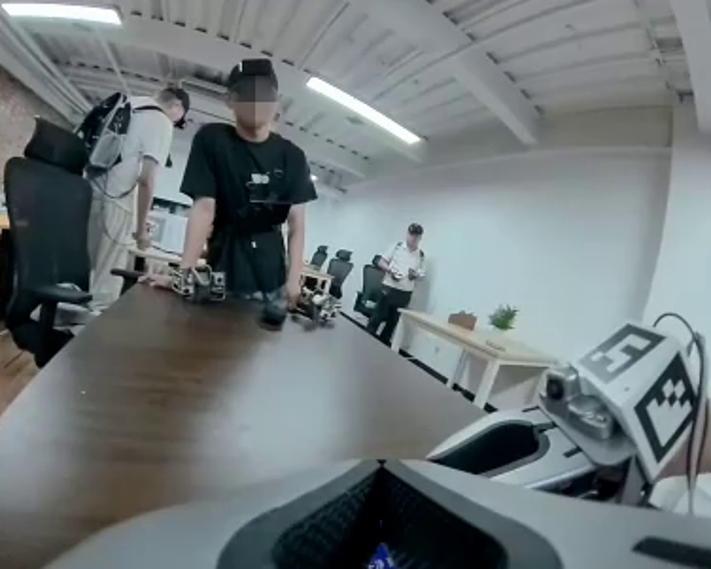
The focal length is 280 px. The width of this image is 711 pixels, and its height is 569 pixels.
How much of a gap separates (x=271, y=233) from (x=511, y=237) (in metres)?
2.316

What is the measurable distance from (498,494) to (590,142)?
3.018 meters

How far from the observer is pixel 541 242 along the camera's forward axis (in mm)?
2234

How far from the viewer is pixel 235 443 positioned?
285mm

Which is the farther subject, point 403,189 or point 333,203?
point 333,203

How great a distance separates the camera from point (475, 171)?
2989mm

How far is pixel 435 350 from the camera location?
10.204ft

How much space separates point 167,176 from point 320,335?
19.229ft

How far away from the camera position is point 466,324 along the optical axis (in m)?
2.245

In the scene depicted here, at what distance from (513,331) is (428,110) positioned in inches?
103.13

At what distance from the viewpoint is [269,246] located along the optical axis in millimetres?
1070

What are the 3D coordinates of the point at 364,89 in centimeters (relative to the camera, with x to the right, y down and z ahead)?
(7.2, -227.0, 302.8)

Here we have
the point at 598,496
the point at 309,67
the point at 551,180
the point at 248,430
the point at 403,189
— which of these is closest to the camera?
the point at 598,496

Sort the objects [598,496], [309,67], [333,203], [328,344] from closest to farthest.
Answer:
[598,496] → [328,344] → [309,67] → [333,203]

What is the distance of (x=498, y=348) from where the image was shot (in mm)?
1579

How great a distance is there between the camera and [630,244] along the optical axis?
1590 mm

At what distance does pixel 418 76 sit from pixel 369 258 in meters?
2.597

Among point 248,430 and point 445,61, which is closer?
point 248,430

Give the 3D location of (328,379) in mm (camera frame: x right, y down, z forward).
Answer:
(-56, 188, 546)

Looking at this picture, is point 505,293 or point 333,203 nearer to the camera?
point 505,293

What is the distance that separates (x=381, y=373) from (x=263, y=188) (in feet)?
2.475

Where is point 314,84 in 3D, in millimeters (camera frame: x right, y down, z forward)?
(-361, -1717, 2211)

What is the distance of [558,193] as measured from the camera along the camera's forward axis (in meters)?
2.152
